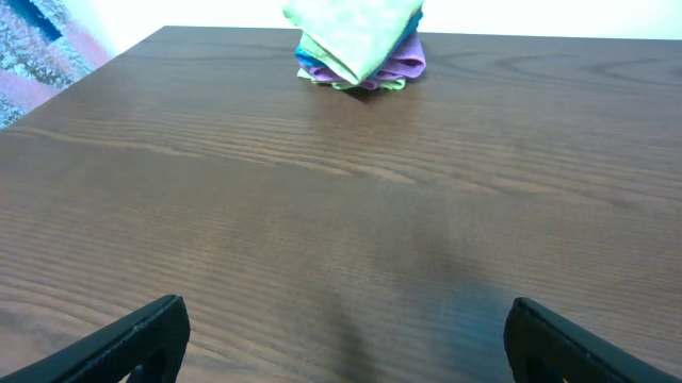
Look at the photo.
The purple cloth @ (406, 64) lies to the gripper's right.
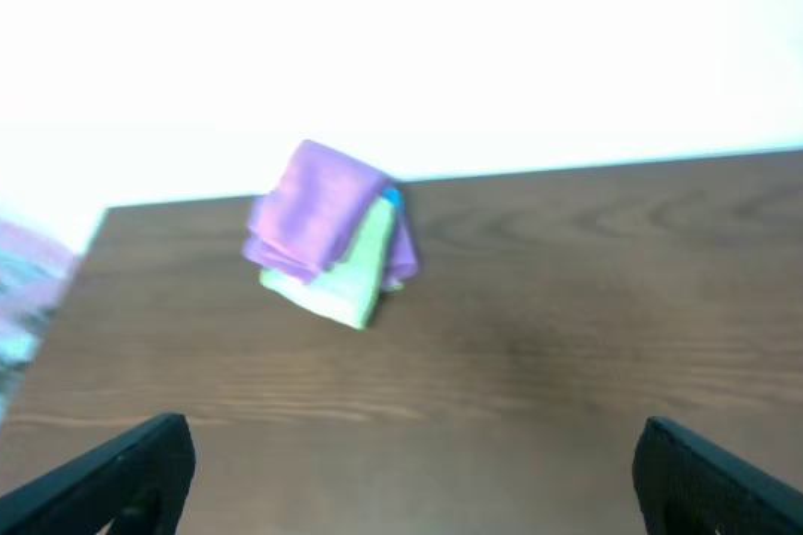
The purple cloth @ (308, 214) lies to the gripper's left.
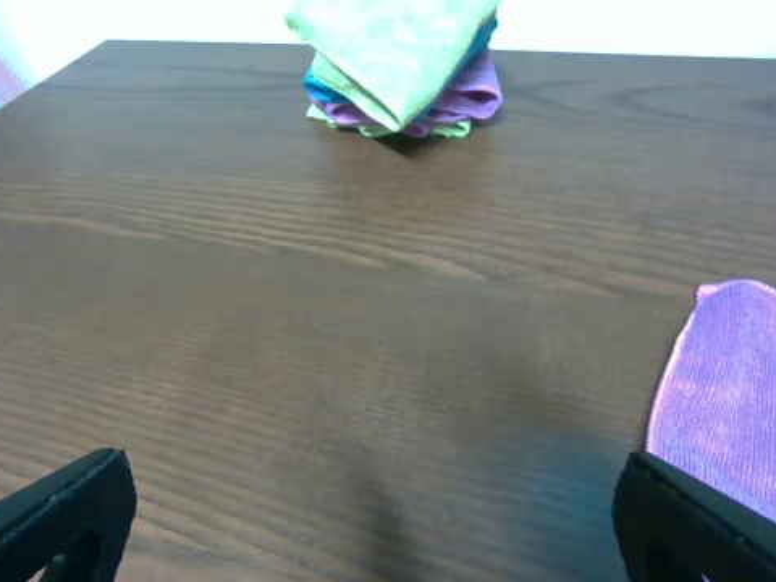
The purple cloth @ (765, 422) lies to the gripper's right.
